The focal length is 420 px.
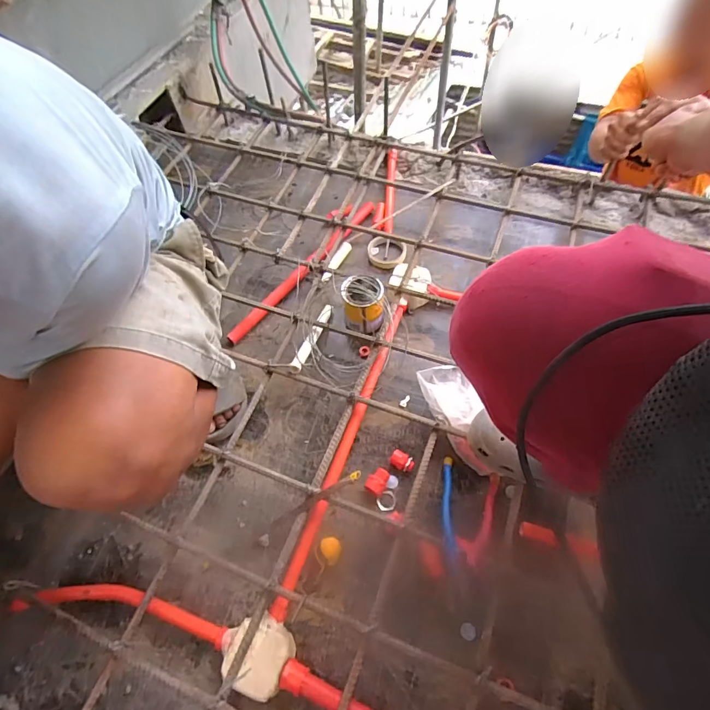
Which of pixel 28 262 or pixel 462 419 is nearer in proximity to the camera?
pixel 28 262

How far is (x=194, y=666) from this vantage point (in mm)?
635

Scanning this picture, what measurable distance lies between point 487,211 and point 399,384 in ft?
1.666

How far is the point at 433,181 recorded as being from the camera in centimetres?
112.6

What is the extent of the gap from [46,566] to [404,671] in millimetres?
643

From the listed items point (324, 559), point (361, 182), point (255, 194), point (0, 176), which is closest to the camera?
point (0, 176)

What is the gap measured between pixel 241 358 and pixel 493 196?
2.515 feet

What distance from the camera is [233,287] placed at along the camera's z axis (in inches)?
41.96

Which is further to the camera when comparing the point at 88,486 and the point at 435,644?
the point at 435,644

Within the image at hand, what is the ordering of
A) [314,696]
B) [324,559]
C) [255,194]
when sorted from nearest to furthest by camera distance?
1. [324,559]
2. [314,696]
3. [255,194]

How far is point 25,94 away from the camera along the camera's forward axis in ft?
0.930

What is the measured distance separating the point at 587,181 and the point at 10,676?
1455 mm

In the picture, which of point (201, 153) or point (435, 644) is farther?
point (201, 153)

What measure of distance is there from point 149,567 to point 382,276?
2.422 feet

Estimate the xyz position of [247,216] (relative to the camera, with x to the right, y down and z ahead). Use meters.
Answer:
(-0.293, -0.376, 1.150)

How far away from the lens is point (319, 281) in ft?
3.089

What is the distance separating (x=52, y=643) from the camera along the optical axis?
0.658 metres

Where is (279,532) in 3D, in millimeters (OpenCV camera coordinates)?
(-128, 300, 718)

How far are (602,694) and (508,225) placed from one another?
870 mm

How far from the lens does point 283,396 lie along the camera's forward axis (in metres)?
0.852

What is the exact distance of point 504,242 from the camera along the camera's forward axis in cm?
98.4

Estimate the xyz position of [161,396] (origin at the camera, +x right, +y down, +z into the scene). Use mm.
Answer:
(-185, 40, 407)

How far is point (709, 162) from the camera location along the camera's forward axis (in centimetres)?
53.4
